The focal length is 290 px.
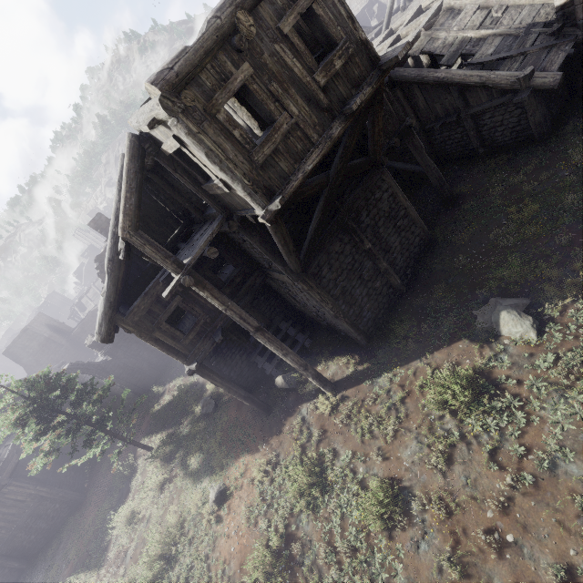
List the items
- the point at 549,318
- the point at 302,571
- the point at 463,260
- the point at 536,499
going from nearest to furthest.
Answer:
the point at 536,499, the point at 549,318, the point at 302,571, the point at 463,260

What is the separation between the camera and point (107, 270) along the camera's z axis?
29.9 ft

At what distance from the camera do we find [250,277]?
11531mm

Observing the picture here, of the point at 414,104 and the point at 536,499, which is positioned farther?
the point at 414,104

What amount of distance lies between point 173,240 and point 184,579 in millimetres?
12610

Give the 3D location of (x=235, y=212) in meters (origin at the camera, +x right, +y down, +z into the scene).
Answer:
(-1.51, -2.12, 7.83)

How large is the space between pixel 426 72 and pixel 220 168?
40.4ft

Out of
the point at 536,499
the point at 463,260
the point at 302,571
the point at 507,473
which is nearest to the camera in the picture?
the point at 536,499

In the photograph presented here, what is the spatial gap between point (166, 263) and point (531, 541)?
9.87 metres

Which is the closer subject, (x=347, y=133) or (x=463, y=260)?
(x=347, y=133)

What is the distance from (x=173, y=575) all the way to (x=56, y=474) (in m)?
15.6

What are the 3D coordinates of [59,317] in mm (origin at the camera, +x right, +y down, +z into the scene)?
(-60841, 6813, 76500)

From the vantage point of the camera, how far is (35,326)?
3647cm

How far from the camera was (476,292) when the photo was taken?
941 centimetres

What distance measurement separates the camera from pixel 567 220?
8.95 m

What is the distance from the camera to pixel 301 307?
13.1 meters

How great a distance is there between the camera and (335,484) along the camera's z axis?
29.7 feet

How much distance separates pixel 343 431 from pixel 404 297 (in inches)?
219

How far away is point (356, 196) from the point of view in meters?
10.0

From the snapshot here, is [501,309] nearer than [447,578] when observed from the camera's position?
No

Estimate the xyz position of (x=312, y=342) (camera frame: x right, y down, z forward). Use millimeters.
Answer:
(1042, 2462, 14195)

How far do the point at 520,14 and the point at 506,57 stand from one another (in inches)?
120

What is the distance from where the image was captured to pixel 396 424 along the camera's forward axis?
348 inches
